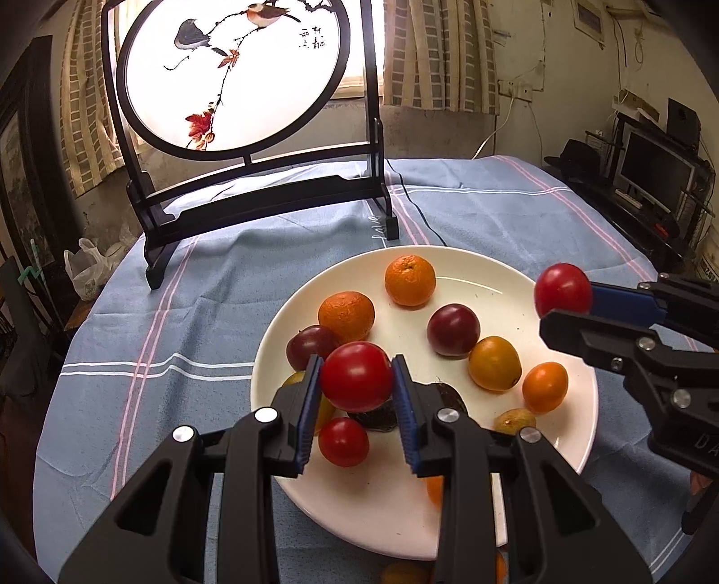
Which of the two, the spot at 280,446 or the spot at 180,334, is further from the camera? The spot at 180,334, by depth.
Which of the two, the spot at 284,415 or the spot at 184,138, is further from the camera? The spot at 184,138, by depth.
Which of the two, the spot at 449,326 or the spot at 251,91, is further from the camera? The spot at 251,91, by depth.
Find out if the spot at 235,369 is farther than 0.3 m from the camera
Reply YES or NO. NO
How far would I have to move to get from the spot at 180,334 to the spot at 235,369 in a straight line? Estimated: 0.074 m.
Give the 3D distance separating the spot at 284,415 and the spot at 184,138. Around 0.352 m, point to point.
